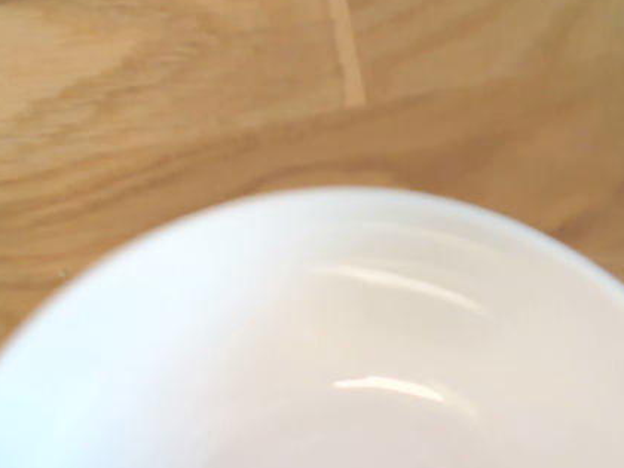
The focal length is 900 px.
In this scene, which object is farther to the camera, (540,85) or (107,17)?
(107,17)

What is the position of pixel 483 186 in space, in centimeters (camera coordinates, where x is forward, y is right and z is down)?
(22.5, 4.3, -1.2)

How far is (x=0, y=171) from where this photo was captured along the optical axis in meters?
0.24

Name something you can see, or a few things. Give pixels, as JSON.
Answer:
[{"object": "white bowl", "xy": [366, 406]}]

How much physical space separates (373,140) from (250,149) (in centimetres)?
3.2

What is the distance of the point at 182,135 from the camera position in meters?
0.24

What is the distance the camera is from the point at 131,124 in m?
0.24

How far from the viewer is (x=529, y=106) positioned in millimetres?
229

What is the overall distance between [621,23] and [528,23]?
0.02 metres

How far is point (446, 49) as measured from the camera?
9.25 inches

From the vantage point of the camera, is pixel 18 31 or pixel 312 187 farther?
pixel 18 31

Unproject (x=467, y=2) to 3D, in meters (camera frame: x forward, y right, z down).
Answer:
(0.237, 0.041, -0.061)

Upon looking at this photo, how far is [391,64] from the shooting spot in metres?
0.24

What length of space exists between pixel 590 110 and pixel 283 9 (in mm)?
86

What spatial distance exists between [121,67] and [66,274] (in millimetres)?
58

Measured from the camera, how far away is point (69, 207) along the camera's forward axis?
0.24m

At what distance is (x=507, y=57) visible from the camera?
0.23m
